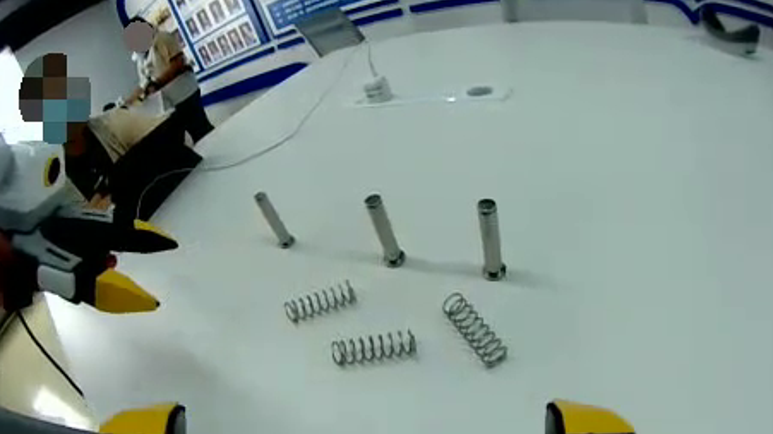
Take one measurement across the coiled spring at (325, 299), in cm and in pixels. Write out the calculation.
Physical size ≈ 5.5 cm
Endpoints: (286, 314), (354, 290)
Size in pixels = √((354 − 286)² + (314 − 290)²) = 72 px
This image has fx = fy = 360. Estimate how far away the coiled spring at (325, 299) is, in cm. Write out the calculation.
Distance = focal length × physical size / size in pixels = 360 × 5.5 / 72 = 27.5 cm
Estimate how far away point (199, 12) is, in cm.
263.2
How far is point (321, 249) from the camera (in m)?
0.317
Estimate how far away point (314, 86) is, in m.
0.818
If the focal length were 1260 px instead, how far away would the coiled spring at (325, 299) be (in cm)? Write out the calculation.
Distance = focal length × physical size / size in pixels = 1260 × 5.5 / 72 = 96.2 cm
